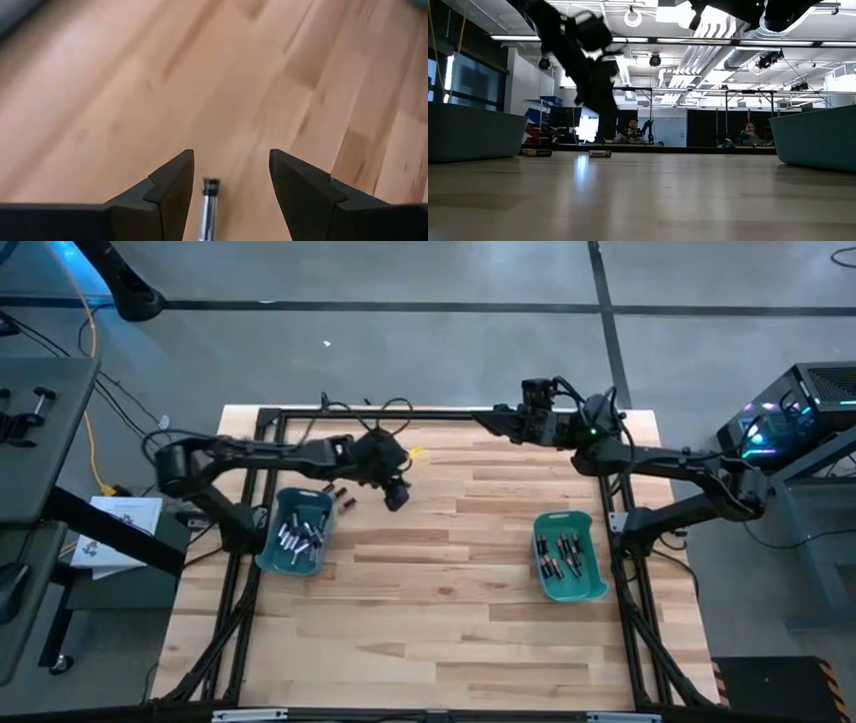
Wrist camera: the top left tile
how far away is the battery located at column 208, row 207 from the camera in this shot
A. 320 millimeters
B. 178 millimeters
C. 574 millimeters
B
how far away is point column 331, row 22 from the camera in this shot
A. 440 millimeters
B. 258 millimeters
B
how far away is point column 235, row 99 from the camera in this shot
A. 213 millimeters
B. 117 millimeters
A
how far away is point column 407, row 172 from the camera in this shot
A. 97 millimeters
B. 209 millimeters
B
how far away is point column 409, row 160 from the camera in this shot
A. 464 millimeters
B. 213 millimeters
B
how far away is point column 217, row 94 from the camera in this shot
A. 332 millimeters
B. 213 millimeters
B
